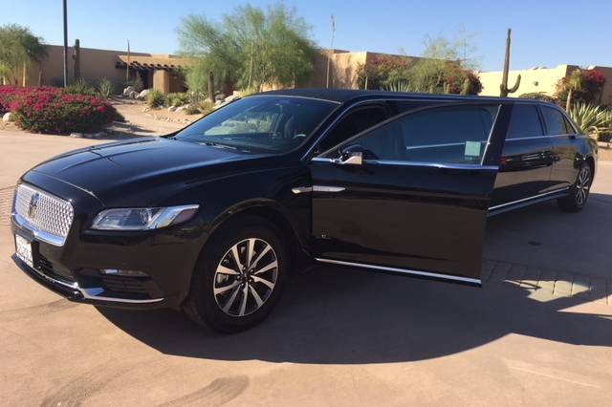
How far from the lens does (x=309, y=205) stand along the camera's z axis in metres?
3.96

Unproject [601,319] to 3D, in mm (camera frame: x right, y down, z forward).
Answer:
(2441, 958, 4270)

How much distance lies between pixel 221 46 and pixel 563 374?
34263 mm

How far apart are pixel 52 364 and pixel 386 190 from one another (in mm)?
2558

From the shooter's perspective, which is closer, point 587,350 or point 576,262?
point 587,350

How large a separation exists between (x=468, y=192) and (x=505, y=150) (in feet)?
7.72

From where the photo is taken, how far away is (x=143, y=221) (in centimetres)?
316

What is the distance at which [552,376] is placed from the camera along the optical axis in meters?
3.35

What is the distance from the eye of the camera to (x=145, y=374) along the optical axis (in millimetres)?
3156

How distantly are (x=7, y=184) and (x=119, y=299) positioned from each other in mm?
6026

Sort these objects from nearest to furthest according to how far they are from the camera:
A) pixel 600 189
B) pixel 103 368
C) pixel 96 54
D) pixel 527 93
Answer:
pixel 103 368, pixel 600 189, pixel 527 93, pixel 96 54

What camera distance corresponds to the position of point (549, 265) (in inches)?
218

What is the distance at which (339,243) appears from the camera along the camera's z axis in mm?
3984

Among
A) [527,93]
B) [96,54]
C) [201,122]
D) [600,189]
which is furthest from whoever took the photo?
[96,54]

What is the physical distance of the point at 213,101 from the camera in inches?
1217

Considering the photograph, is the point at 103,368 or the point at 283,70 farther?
the point at 283,70

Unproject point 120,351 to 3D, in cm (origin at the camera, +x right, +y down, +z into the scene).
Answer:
(-123, 97, 341)

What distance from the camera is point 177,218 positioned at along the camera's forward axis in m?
3.21

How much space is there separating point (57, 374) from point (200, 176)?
1.48 meters

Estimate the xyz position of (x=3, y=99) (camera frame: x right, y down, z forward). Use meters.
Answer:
(-11.54, -3.96, 19.73)

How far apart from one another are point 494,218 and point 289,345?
4942 millimetres

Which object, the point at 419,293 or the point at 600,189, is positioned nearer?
the point at 419,293

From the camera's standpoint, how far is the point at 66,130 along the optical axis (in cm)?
1591
